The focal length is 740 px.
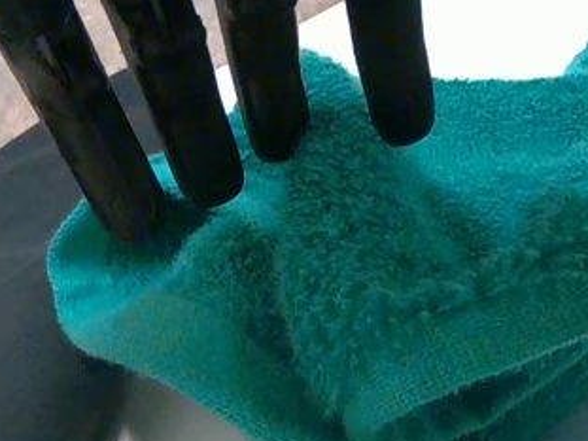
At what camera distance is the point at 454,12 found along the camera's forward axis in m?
0.486

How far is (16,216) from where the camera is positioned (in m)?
0.302

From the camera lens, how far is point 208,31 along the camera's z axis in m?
0.695

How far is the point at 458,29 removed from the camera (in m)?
0.449
